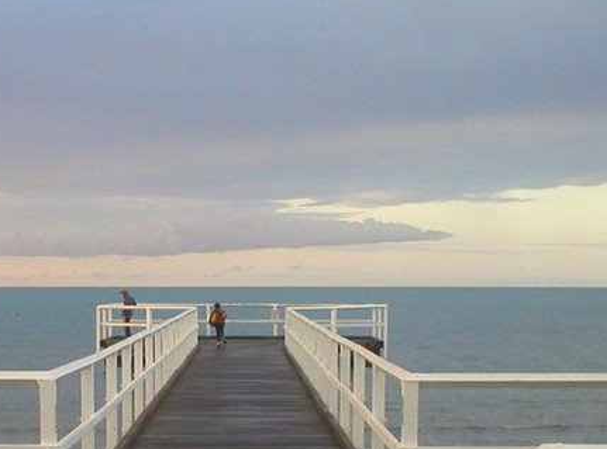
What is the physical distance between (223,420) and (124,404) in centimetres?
186

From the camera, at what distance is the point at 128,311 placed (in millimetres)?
20836

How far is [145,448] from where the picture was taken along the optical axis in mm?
9634

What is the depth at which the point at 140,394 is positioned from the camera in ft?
38.0

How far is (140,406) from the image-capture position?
38.0ft

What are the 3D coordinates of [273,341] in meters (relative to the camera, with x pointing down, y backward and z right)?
(3.34, -28.61, -0.85)

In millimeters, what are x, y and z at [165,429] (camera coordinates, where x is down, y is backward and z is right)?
(2270, -10909, -1514)

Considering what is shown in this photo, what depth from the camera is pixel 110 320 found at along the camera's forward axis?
2045 cm

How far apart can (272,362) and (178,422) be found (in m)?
9.41

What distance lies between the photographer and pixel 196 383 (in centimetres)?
1613

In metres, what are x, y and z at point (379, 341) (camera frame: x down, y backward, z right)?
(2.65, -22.88, 1.67)

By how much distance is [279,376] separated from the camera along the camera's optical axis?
57.6 feet

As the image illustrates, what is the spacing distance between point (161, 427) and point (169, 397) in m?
2.92

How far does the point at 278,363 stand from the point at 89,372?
529 inches

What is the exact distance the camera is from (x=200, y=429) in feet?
36.0

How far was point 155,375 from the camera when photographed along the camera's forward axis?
13546 millimetres
